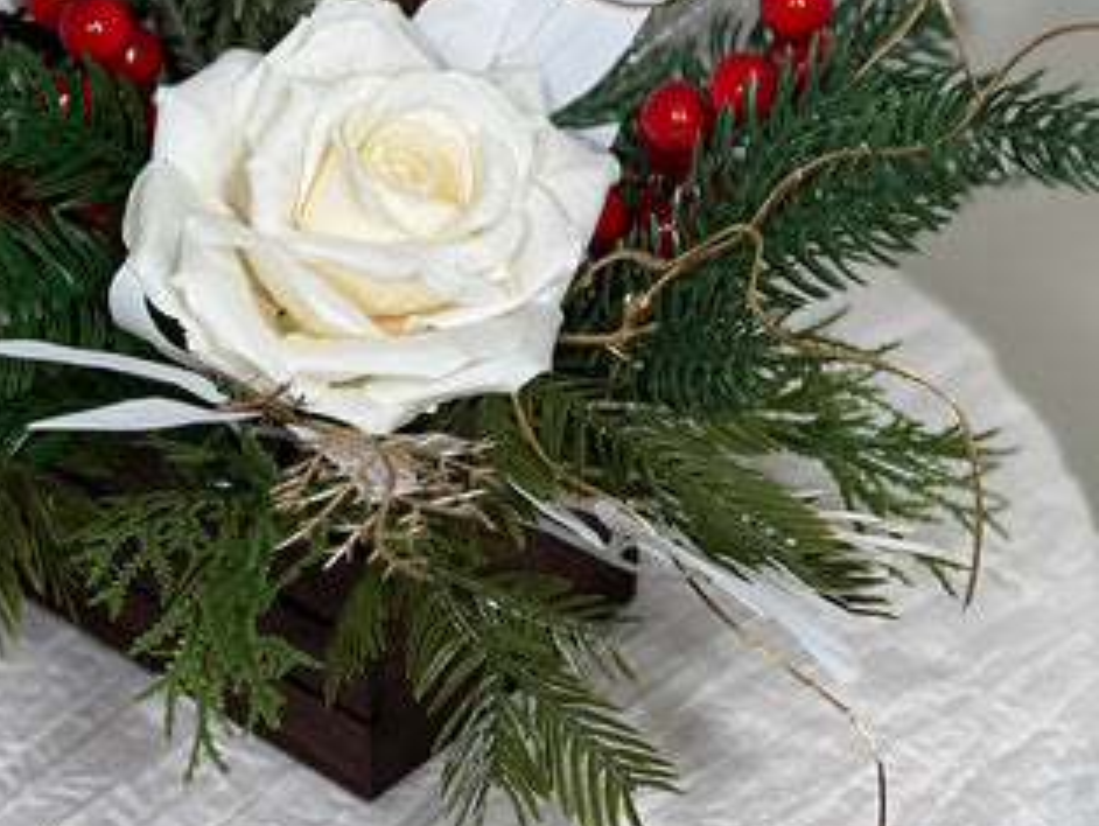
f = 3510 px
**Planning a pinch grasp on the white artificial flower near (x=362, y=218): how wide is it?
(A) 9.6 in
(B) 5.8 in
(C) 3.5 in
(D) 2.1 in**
C

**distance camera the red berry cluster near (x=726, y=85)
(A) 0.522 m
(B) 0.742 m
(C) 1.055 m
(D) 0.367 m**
B

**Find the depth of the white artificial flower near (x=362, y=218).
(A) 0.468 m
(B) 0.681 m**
B

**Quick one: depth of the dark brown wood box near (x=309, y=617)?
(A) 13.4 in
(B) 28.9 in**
B

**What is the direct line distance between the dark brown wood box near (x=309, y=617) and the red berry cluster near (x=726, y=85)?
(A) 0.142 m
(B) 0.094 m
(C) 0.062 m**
A

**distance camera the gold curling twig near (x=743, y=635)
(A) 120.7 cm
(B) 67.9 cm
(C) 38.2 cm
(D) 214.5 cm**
B

